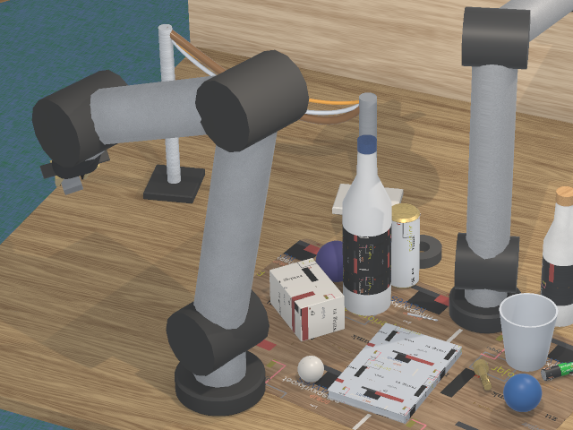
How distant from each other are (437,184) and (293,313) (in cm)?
48.8

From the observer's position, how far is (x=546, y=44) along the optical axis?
376.1 cm

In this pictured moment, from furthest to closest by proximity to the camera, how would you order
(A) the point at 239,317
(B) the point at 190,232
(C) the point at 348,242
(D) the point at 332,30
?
(D) the point at 332,30
(B) the point at 190,232
(C) the point at 348,242
(A) the point at 239,317

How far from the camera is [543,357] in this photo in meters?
3.217

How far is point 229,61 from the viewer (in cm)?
404.0

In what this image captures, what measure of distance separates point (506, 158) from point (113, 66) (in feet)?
8.395

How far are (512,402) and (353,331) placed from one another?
1.043 ft

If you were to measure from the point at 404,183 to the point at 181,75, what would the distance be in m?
0.557

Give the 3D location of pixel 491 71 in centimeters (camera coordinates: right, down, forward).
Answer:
(29.7, -20.9, 309.2)

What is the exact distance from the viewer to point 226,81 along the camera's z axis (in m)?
2.793

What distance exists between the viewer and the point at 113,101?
2.929 metres

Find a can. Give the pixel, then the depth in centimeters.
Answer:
[405, 245], 335.8 centimeters

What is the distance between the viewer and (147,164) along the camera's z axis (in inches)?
147.20

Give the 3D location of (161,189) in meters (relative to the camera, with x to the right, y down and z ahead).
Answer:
(-0.214, -0.044, 3.642)

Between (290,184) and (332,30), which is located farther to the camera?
(332,30)

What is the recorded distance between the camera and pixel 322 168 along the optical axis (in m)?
3.714

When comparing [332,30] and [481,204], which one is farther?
[332,30]

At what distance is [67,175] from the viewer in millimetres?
3152

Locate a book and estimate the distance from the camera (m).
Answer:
(395, 373), 3.202 m
